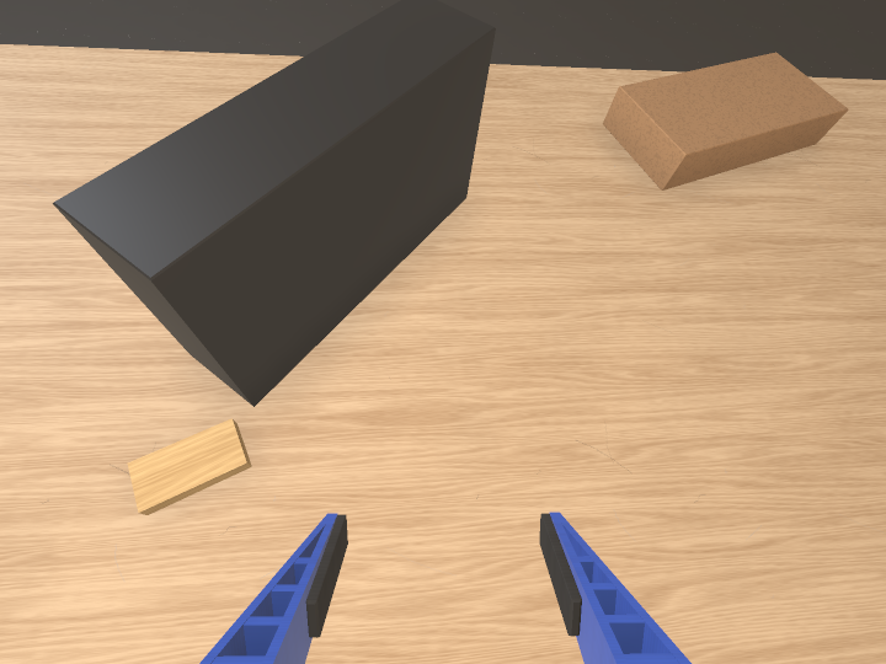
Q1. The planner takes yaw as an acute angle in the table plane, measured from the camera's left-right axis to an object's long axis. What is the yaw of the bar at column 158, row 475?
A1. 28 deg

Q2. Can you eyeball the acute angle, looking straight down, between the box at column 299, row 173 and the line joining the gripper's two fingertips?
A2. 54 deg

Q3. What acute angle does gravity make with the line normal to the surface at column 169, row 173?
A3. 0 deg

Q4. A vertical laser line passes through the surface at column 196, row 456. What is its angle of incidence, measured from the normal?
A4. 0 deg

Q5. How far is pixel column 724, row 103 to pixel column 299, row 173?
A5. 45 centimeters

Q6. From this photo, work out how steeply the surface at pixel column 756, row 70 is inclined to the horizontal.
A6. 0 deg

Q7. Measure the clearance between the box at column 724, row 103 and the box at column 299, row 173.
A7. 19 centimeters

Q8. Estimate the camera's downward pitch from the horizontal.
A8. 61 deg

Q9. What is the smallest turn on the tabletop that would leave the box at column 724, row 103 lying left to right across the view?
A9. 24 deg

